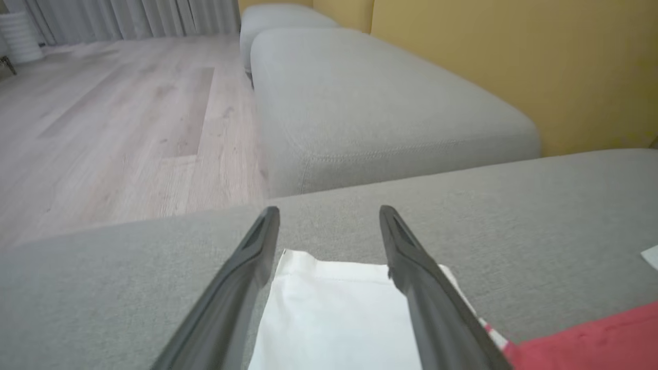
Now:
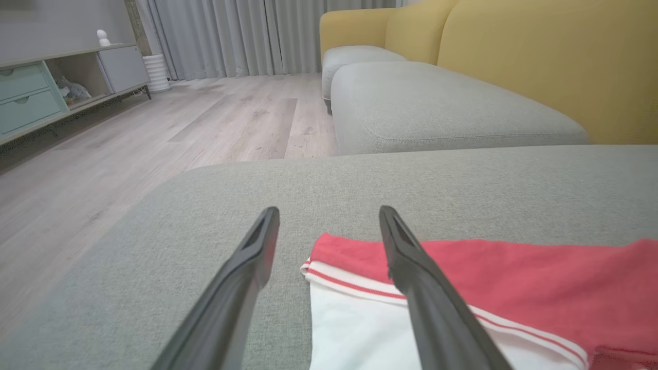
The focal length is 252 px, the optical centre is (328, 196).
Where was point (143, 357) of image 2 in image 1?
out of view
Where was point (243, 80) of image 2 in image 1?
[145, 44]
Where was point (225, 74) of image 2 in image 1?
[120, 35]
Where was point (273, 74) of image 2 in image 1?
[184, 34]
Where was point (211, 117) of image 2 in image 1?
[98, 97]
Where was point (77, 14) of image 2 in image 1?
out of view
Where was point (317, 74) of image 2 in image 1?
[237, 36]
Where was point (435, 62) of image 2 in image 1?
[368, 30]
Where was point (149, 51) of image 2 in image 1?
[5, 8]
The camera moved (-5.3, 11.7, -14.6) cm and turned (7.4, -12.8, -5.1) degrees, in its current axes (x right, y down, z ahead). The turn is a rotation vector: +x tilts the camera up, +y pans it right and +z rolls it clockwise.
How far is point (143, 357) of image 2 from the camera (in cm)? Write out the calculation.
Match in image 1: out of view, so can't triangulate
Depth by eye ≈ 15.8 cm
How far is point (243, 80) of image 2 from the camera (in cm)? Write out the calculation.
Match in image 1: (145, 44)
Lens distortion: too large to triangulate
Depth by eye ≈ 300.7 cm
